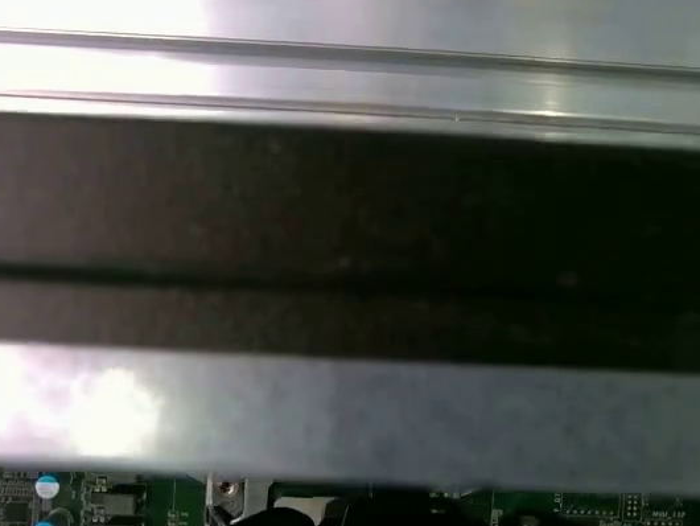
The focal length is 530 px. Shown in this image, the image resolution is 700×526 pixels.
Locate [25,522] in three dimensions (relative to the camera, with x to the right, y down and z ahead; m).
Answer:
(-0.108, 0.086, 0.175)

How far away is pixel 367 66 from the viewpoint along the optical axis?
0.208 metres

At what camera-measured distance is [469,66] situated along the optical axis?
0.208 meters

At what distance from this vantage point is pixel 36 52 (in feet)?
0.685

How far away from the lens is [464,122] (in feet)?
0.689

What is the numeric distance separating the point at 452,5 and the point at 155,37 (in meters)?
0.118

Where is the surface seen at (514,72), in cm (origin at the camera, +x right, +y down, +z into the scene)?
(6.6, -7.7, 20.8)

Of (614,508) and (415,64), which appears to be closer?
(614,508)

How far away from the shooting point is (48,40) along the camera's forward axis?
0.208m

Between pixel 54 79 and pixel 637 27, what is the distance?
23.3 centimetres

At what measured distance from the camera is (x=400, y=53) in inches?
8.14

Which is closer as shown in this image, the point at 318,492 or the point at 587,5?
the point at 318,492

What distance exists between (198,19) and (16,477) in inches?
7.01

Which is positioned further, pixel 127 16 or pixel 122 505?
pixel 127 16

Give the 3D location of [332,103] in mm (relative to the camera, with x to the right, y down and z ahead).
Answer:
(-7, -63, 210)

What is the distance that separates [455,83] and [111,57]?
5.39 inches

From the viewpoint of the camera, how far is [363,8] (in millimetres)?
205

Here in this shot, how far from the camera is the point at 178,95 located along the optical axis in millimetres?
210

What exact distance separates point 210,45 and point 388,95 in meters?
0.073

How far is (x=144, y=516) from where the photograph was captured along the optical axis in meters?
0.175

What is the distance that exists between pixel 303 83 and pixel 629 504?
0.194 m
